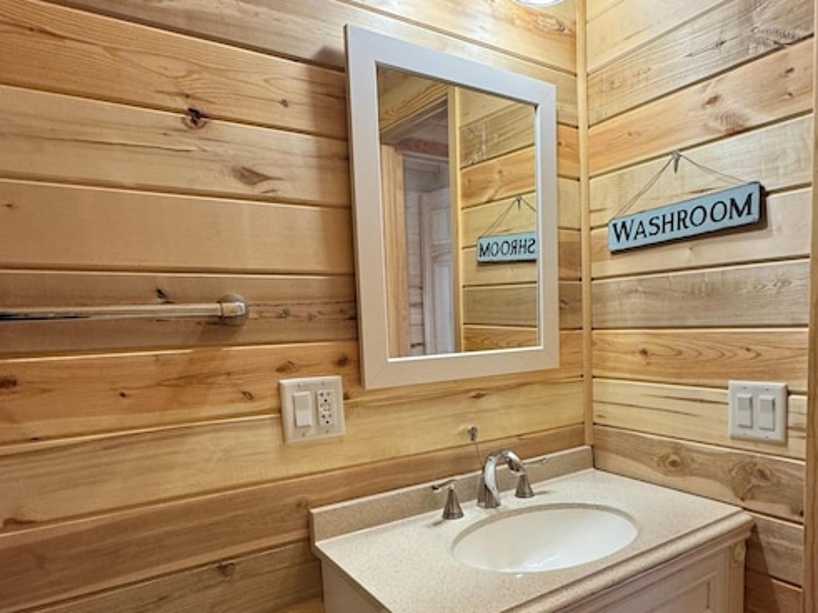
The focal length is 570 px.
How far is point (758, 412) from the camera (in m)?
1.206
